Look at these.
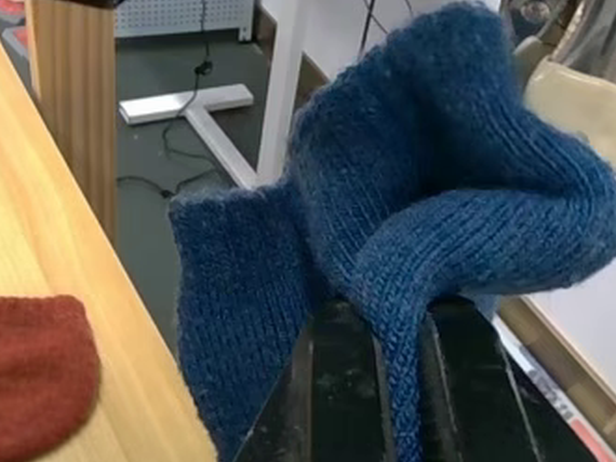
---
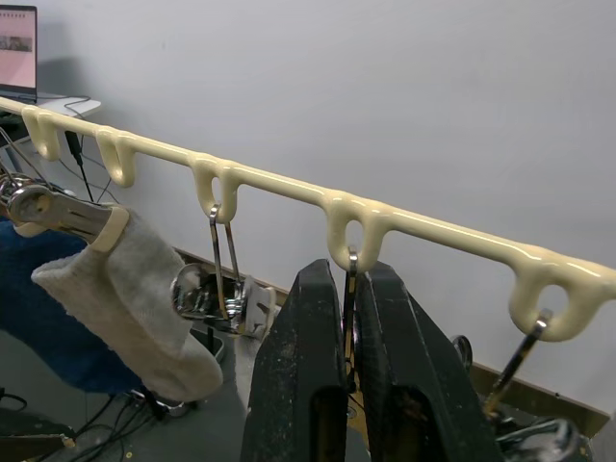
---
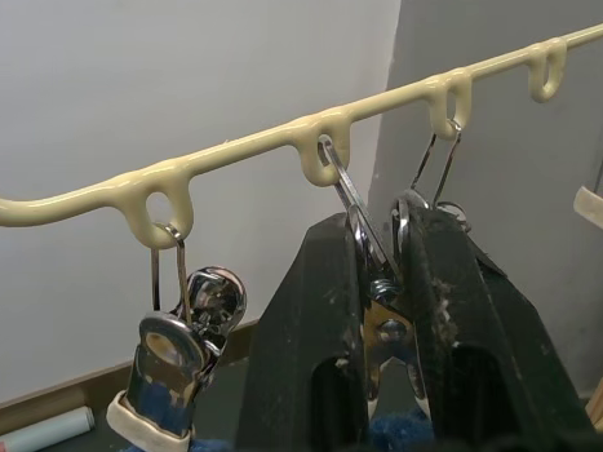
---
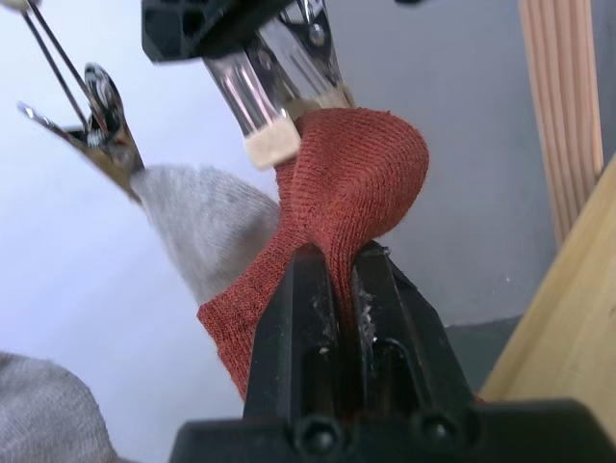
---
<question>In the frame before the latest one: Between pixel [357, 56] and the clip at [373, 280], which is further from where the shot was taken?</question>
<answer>pixel [357, 56]</answer>
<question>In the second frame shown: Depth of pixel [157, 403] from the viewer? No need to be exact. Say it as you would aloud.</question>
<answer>thirty-five inches</answer>
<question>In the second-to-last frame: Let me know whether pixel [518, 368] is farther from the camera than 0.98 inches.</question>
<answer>yes</answer>
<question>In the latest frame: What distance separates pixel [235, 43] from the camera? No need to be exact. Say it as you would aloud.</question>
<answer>four inches</answer>
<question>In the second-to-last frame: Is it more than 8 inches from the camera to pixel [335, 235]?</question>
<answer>no</answer>
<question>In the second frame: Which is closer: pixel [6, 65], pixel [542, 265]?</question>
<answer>pixel [542, 265]</answer>
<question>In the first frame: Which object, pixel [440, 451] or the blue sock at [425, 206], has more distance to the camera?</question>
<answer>the blue sock at [425, 206]</answer>
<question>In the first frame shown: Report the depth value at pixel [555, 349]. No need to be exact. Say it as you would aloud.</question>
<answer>forty-four inches</answer>
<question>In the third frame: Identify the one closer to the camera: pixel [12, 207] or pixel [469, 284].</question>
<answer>pixel [469, 284]</answer>
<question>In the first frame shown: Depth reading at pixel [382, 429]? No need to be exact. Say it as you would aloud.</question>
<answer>three inches</answer>
